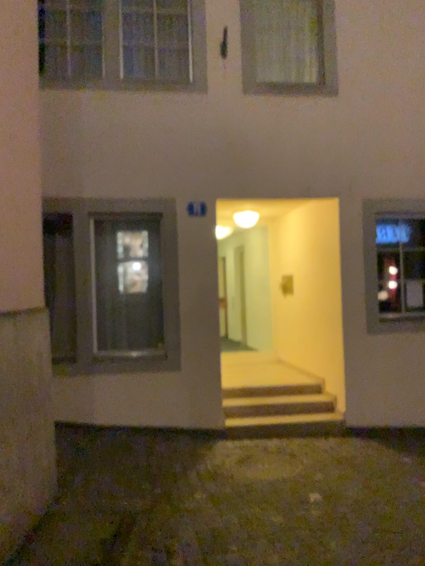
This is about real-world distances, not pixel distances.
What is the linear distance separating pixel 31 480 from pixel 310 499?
1986 mm

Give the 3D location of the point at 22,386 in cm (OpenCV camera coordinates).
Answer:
(-119, 69, 298)

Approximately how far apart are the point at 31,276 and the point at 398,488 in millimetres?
3246

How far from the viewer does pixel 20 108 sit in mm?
3092

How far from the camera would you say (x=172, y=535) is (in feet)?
9.92

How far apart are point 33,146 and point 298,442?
379 cm

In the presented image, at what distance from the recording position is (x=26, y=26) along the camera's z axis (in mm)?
3299

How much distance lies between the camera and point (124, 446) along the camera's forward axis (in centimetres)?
467

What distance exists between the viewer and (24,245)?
314 centimetres

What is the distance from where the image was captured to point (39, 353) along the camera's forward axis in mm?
3332

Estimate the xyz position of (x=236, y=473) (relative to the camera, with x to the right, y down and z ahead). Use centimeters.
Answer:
(22, 168, 408)

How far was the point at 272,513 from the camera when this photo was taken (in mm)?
3318

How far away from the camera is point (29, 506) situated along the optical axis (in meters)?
3.05

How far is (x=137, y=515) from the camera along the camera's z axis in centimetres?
330

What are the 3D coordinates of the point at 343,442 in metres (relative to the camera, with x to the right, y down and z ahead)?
(1.38, 1.73, 4.99)
